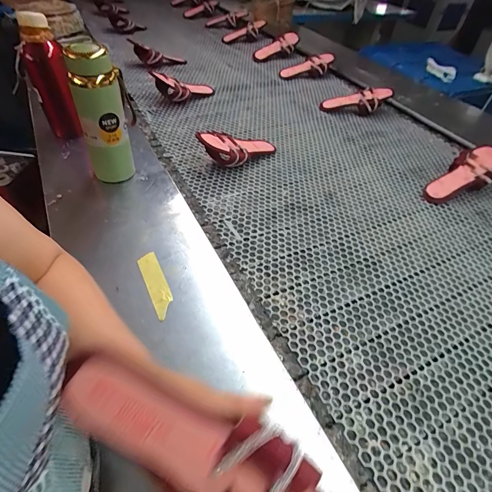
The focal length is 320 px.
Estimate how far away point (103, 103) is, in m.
0.560
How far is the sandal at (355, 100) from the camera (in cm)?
104.6
